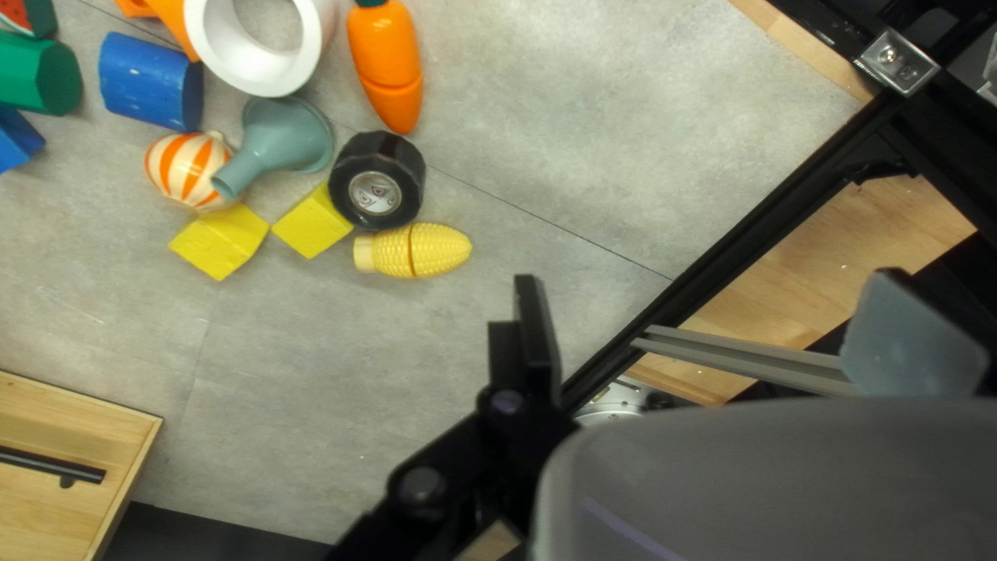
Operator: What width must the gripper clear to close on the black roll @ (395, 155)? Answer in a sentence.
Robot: It's about 2.2 in across.
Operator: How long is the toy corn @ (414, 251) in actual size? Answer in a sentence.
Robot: I'd put the toy corn @ (414, 251) at 3.2 in.
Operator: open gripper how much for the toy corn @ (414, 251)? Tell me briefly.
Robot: The toy corn @ (414, 251): about 1.5 in.
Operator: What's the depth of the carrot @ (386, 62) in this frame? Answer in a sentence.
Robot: The carrot @ (386, 62) sits about 11.1 in away.
